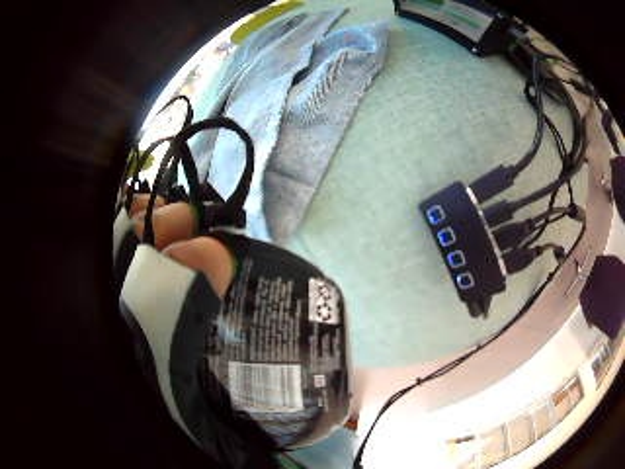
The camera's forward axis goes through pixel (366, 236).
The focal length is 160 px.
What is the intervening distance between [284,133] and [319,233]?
0.348 feet

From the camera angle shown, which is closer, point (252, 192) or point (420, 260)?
point (252, 192)

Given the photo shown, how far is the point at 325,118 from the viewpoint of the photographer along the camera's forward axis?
11.3 centimetres

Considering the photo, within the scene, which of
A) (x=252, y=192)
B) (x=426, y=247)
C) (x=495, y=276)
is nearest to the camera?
(x=495, y=276)

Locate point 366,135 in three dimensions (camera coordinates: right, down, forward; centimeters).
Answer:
(0.0, -9.0, 12.5)

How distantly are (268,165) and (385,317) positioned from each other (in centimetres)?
21.3

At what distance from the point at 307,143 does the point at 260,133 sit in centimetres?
4.8

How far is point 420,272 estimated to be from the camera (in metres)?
0.153

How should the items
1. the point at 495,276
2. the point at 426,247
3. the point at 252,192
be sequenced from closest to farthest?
the point at 495,276, the point at 252,192, the point at 426,247

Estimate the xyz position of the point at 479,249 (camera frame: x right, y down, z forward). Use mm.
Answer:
(79, 9, 94)

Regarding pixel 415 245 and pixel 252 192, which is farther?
pixel 415 245

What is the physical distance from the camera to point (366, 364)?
0.233 m

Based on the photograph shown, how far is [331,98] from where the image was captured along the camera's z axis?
0.103m

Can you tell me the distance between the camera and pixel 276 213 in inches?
5.73

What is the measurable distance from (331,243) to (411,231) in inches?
3.17

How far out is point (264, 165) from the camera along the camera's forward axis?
0.346 ft

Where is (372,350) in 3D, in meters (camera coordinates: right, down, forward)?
(0.009, 0.182, 0.213)

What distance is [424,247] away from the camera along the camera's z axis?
145mm

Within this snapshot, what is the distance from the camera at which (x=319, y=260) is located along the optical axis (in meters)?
0.173

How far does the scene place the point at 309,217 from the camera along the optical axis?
15.9cm

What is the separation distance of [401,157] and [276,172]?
4.61 inches

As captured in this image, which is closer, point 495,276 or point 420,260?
point 495,276

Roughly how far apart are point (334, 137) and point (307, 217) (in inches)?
3.31
